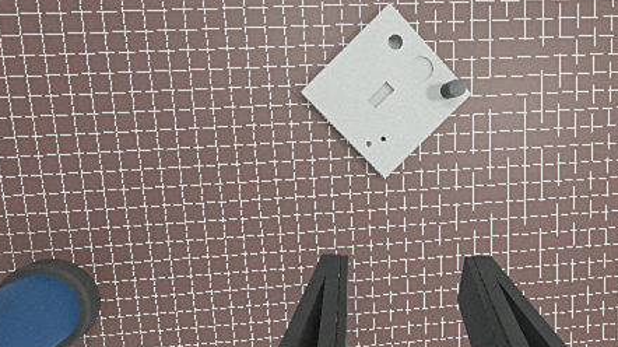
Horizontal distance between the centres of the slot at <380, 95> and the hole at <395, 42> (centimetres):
5.2
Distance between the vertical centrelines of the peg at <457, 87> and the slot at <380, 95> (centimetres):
6.8
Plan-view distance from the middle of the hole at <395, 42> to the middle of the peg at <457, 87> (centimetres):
7.1
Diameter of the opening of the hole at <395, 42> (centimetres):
1.5
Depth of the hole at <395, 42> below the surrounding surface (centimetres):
1.5
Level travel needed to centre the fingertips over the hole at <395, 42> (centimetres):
13.0
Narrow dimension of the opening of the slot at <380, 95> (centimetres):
1.2
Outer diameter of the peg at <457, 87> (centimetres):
1.6
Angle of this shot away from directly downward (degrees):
6
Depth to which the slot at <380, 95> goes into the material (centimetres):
0.6
